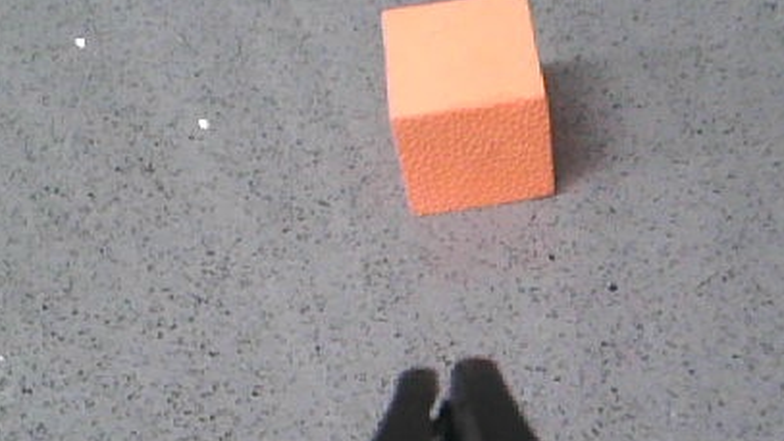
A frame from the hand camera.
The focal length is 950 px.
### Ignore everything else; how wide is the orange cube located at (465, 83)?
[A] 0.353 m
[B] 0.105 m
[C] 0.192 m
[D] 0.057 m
D

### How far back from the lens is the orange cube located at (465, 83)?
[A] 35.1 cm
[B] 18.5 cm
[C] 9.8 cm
A

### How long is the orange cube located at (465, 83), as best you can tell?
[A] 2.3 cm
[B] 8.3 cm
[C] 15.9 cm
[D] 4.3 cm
B

